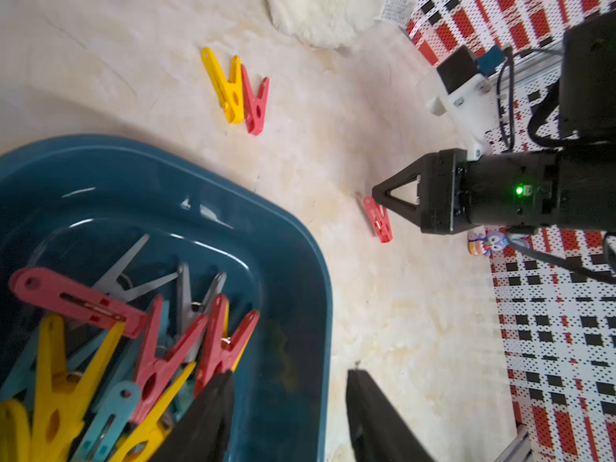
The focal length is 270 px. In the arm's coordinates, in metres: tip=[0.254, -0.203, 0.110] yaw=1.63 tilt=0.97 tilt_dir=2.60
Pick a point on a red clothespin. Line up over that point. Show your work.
Red clothespin: at (220, 358)
Where the gripper would land: (203, 358)
Offset right in the image ≈ 0.008 m
Offset up in the image ≈ 0.001 m
Image right, in the arm's axes = (cos(yaw), sin(yaw)) = (cos(1.63), sin(1.63)) = (-0.059, 0.998)
Image up, in the arm's axes = (-sin(yaw), cos(yaw)) = (-0.998, -0.059)
Move = offset right × image right + offset up × image up = 0.008 × (-0.059, 0.998) + 0.001 × (-0.998, -0.059) = (-0.001, 0.008) m
New position = tip + move = (0.254, -0.203) + (-0.001, 0.008) = (0.253, -0.195) m
Length of the move = √((-0.001)² + 0.008²) = 0.008 m
Lined up to begin with (within 0.02 m)? 0.008 < 0.02, so yes
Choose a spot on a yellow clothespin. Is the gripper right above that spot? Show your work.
Yellow clothespin: at (227, 87)
Where the gripper would land: (203, 358)
Offset right in the image ≈ 0.006 m
Offset up in the image ≈ 0.183 m
Image right, in the arm's axes = (cos(yaw), sin(yaw)) = (cos(1.63), sin(1.63)) = (-0.059, 0.998)
Image up, in the arm's axes = (-sin(yaw), cos(yaw)) = (-0.998, -0.059)
Move = offset right × image right + offset up × image up = 0.006 × (-0.059, 0.998) + 0.183 × (-0.998, -0.059) = (-0.183, -0.005) m
New position = tip + move = (0.254, -0.203) + (-0.183, -0.005) = (0.071, -0.208) m
Length of the move = √((-0.183)² + (-0.005)²) = 0.183 m
Lined up (within 0.02 m)? 0.183 ≥ 0.02, so no
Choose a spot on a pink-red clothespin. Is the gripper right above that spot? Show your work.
Pink-red clothespin: at (375, 211)
Where the gripper would land: (203, 358)
Offset right in the image ≈ 0.197 m
Offset up in the image ≈ 0.131 m
Image right, in the arm's axes = (cos(yaw), sin(yaw)) = (cos(1.63), sin(1.63)) = (-0.059, 0.998)
Image up, in the arm's axes = (-sin(yaw), cos(yaw)) = (-0.998, -0.059)
Move = offset right × image right + offset up × image up = 0.197 × (-0.059, 0.998) + 0.131 × (-0.998, -0.059) = (-0.142, 0.189) m
New position = tip + move = (0.254, -0.203) + (-0.142, 0.189) = (0.112, -0.014) m
Length of the move = √((-0.142)² + 0.189²) = 0.236 m
Lined up (within 0.02 m)? 0.236 ≥ 0.02, so no
